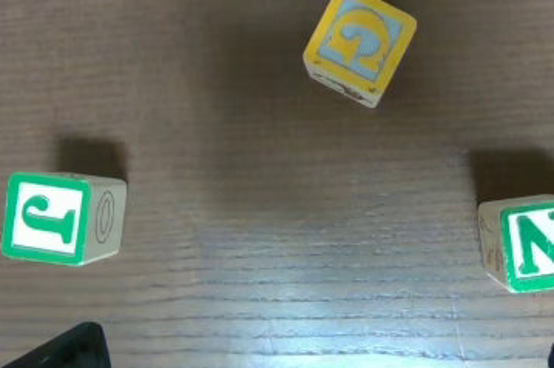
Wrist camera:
The yellow-faced cube @ (361, 37): lateral and vertical shift needed to align the TCP (cm)? Answer in a sentence.
That's 1.3 centimetres right and 4.0 centimetres up.

Does reaching the pale-sided cube @ (64, 213) mean moving the hand left or right? Tell me briefly.
Should be left.

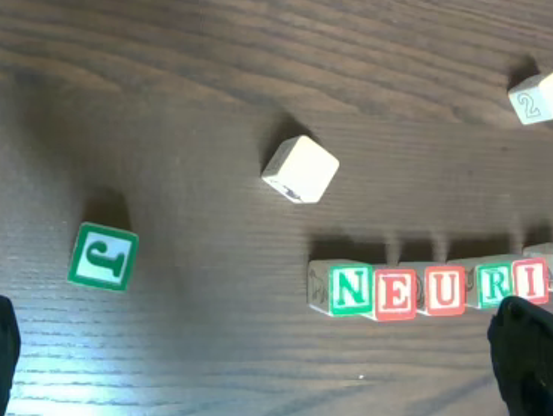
Does reaching the green cube @ (105, 249) mean moving the hand left or right? Tell me briefly.
Should be left.

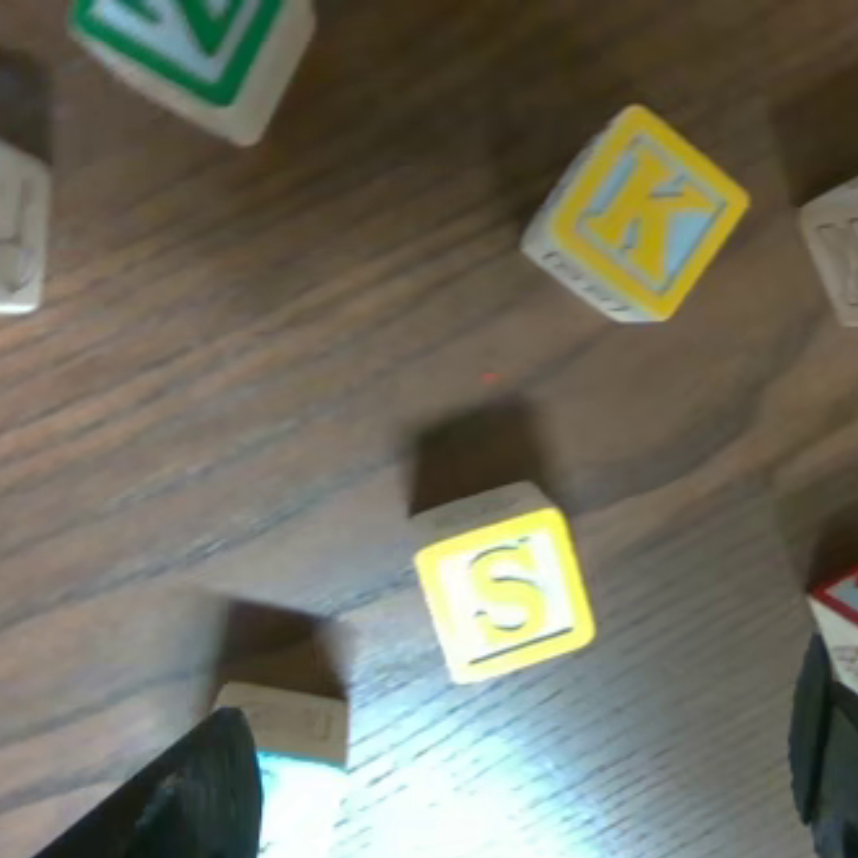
Does reaching the yellow-faced cube @ (641, 211) mean moving the hand left or right? Tell me briefly.
Should be right.

